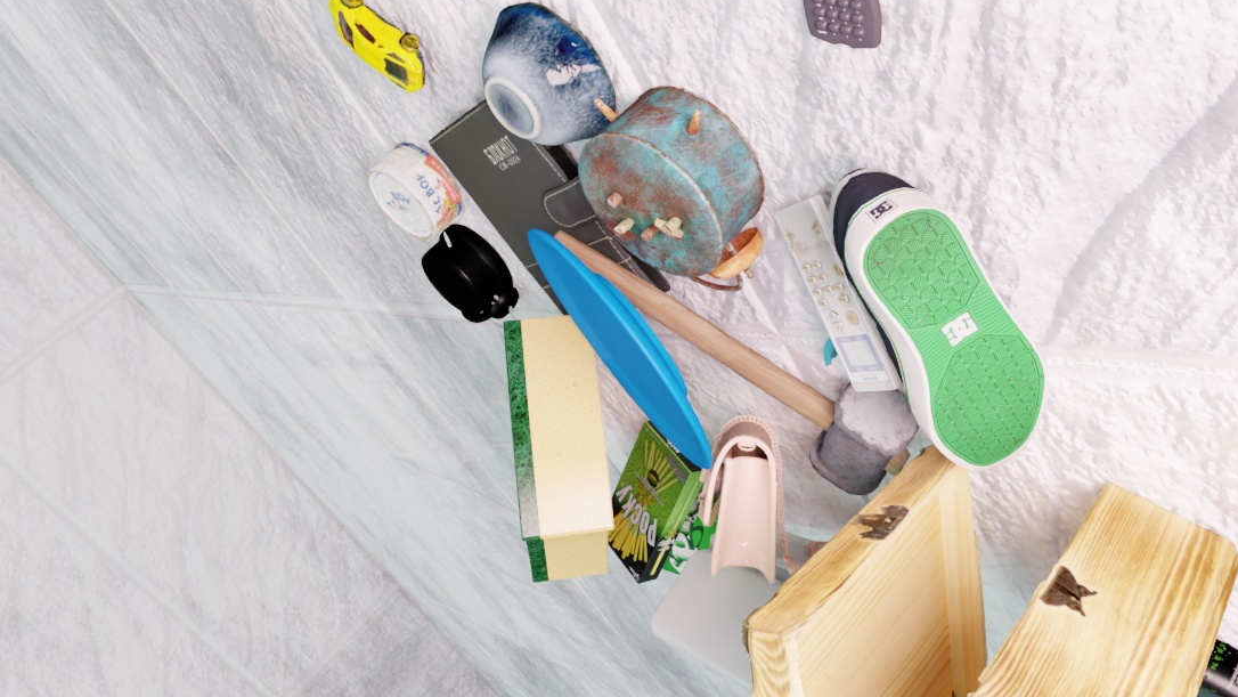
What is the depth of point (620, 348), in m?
0.78
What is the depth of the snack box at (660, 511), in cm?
105.3
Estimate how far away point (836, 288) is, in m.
0.68
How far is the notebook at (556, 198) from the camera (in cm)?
88.4
